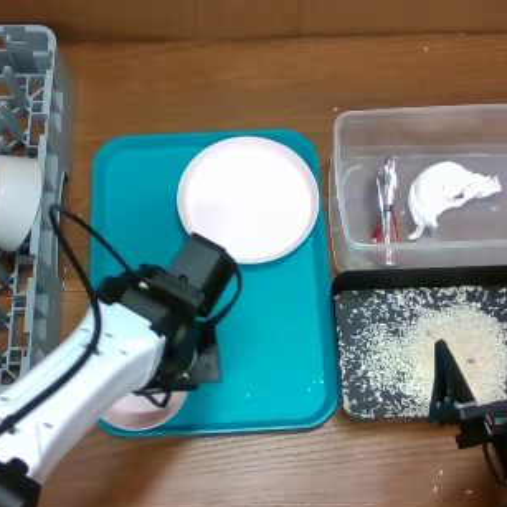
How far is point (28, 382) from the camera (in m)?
0.50
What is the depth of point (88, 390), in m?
0.51
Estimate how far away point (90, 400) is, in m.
0.51
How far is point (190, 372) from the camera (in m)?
0.77
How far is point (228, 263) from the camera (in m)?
0.70
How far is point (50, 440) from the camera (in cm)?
46.9
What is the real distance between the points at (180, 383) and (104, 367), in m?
0.24
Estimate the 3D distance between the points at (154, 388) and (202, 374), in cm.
5.1
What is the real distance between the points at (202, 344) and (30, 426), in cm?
32.8
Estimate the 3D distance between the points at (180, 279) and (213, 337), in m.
0.13
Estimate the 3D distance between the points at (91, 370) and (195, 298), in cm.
16.5
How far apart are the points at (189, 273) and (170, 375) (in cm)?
11.5
